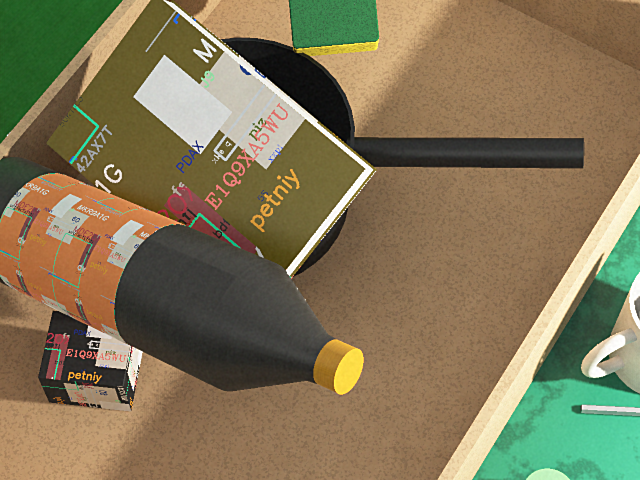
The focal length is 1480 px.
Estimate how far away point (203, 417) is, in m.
1.094
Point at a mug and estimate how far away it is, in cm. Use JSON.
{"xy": [623, 343], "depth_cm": 104.6}
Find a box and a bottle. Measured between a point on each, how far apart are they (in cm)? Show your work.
Box: at (87, 366), depth ≈ 105.8 cm
Bottle: at (162, 286), depth ≈ 93.3 cm
Gap in the image plane ≈ 9.0 cm
Depth gap = 105.8 - 93.3 = 12.5 cm
Distance = sqrt(gap in the image plane^2 + depth gap^2) = sqrt(9.0^2 + 12.5^2) = 15.4 cm
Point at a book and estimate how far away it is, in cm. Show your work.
Pixel: (209, 141)
Edges: (101, 67), (320, 240)
Size in pixels = sqrt((320 - 101)^2 + (240 - 67)^2) = 279 px
True size ≈ 19.6 cm
Distance = focal length * true size / size in pixels = 1480 * 19.6 / 279 = 104.0 cm
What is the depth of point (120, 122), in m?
1.037
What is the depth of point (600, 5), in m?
1.196
